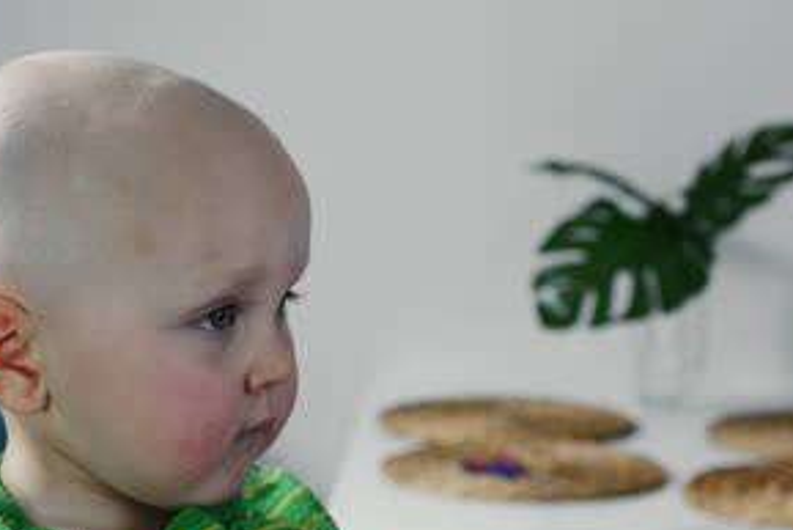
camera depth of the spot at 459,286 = 12 feet
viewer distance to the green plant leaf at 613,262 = 11 feet
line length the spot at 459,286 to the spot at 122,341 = 6 feet
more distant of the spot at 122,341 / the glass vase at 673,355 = the glass vase at 673,355
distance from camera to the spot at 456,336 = 12 feet
